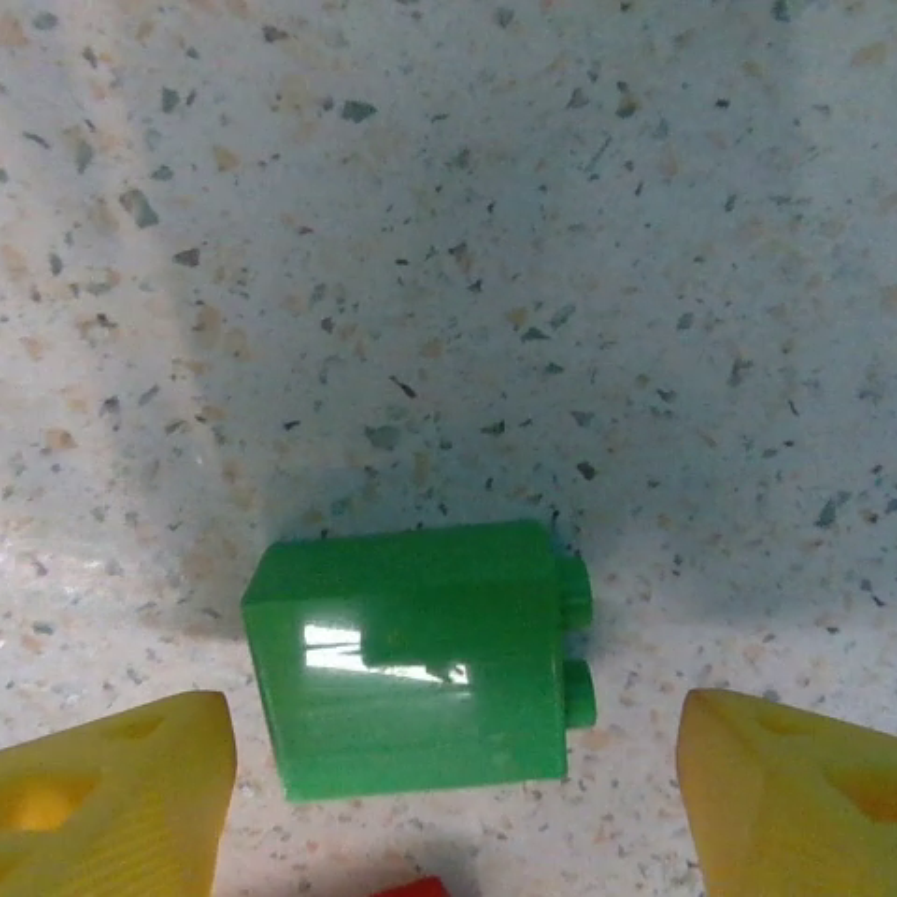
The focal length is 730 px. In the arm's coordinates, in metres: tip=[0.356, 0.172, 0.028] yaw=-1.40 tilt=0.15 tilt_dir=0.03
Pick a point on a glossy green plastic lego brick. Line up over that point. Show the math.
Glossy green plastic lego brick: at (406, 658)
Where the gripper would land: (454, 725)
Gap right in the image ≈ -0.006 m
Gap up in the image ≈ 0.010 m
Image right, in the arm's axes = (cos(yaw), sin(yaw)) = (cos(-1.40), sin(-1.40)) = (0.170, -0.985)
Image up, in the arm's axes = (-sin(yaw), cos(yaw)) = (0.985, 0.170)
Move = gap right * image right + gap up * image up = -0.006 * (0.170, -0.985) + 0.010 * (0.985, 0.170) = (0.009, 0.008) m
Target = tip + move = (0.356, 0.172) + (0.009, 0.008) = (0.365, 0.180) m
Distance to move = sqrt(0.009^2 + 0.008^2) = 0.012 m
Lined up before moving (within 0.02 m)? 0.012 < 0.02, so yes
